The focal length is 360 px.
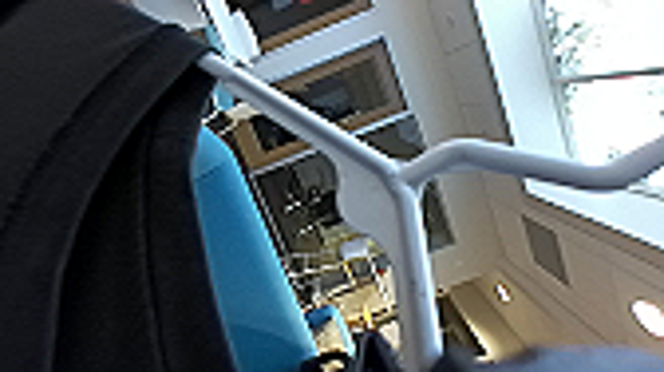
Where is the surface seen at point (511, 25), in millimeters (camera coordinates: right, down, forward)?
(1759, -1622, 3359)

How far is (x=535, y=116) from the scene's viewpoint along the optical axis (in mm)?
3523

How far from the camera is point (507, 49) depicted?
339.8 centimetres

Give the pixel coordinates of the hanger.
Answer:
(397,187)

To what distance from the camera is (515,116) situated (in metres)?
3.519

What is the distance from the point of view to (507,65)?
3.426m

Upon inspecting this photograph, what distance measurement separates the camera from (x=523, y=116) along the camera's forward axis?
3.521 meters

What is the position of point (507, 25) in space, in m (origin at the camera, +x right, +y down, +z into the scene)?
(1.722, -1.622, 3.360)

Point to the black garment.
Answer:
(88,199)

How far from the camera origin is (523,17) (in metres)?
3.351

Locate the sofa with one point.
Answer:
[243, 267]

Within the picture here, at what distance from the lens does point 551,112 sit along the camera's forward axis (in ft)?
11.538

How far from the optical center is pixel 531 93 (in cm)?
347.9
